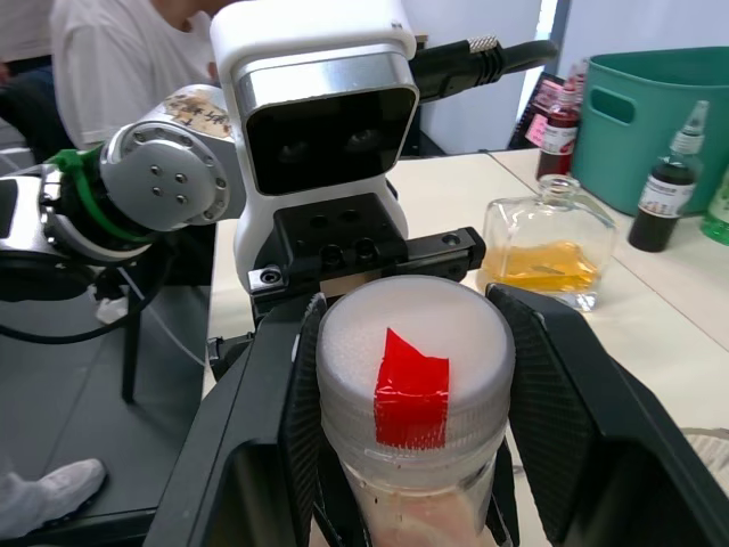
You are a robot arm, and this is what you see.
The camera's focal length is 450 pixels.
- the red sticker tip-to-tip length: 1.7 cm
- object width the red sticker: 1.1 cm
